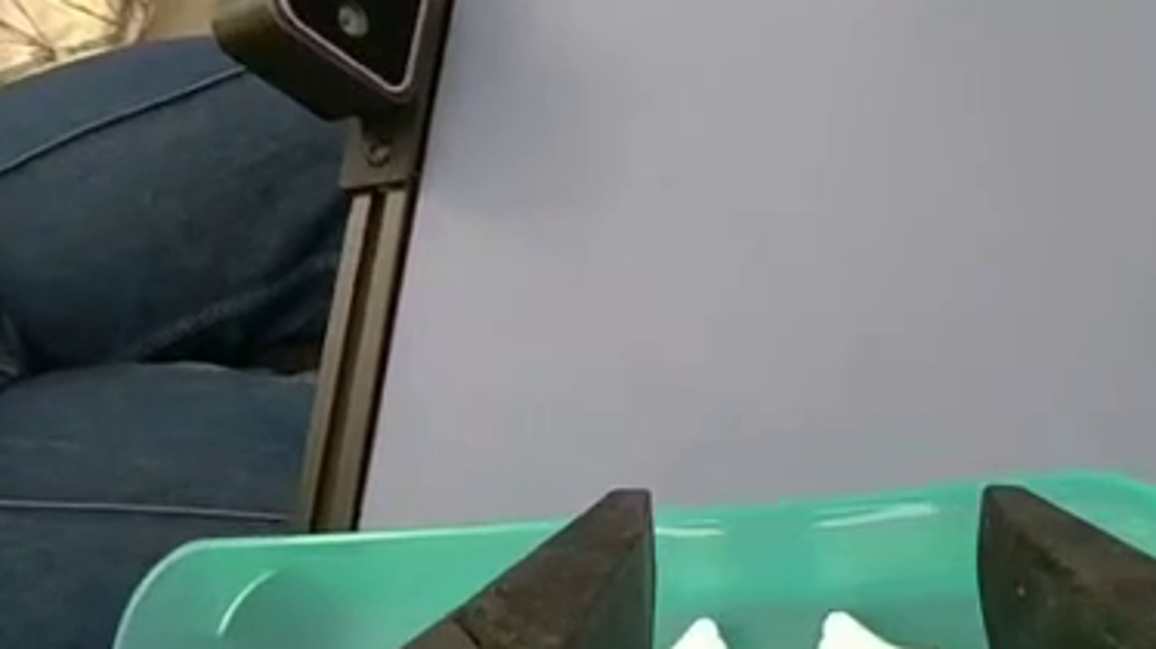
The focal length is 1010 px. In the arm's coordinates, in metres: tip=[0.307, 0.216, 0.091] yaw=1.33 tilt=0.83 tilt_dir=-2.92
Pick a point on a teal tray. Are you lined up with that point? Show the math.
Teal tray: at (363, 604)
Where the gripper would land if lowered vertically: (996, 633)
Error right in the picture ≈ -0.125 m
Error up in the picture ≈ 0.007 m
Picture right, in the arm's axes = (cos(yaw), sin(yaw)) = (cos(1.33), sin(1.33)) = (0.238, 0.971)
Picture up, in the arm's axes = (-sin(yaw), cos(yaw)) = (-0.971, 0.238)
Move = error right × picture right + error up × picture up = -0.125 × (0.238, 0.971) + 0.007 × (-0.971, 0.238) = (-0.037, -0.120) m
New position = tip + move = (0.307, 0.216) + (-0.037, -0.120) = (0.270, 0.096) m
Distance to move = √((-0.037)² + (-0.120)²) = 0.126 m
Lined up (within 0.02 m)? 0.126 ≥ 0.02, so no
